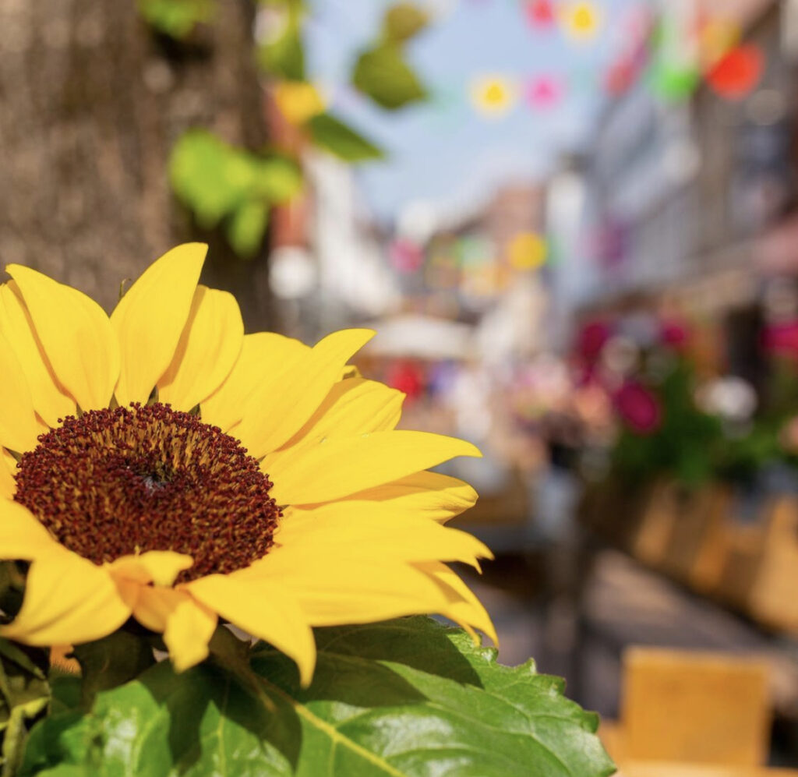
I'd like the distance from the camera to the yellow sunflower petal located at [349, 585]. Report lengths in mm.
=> about 336 millimeters
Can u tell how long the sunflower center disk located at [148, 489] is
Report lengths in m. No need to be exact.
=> about 0.06 meters
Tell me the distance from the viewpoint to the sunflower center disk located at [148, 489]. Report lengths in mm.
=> about 352 millimeters
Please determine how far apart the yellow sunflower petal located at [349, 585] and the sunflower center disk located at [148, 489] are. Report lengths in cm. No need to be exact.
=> about 6 centimeters
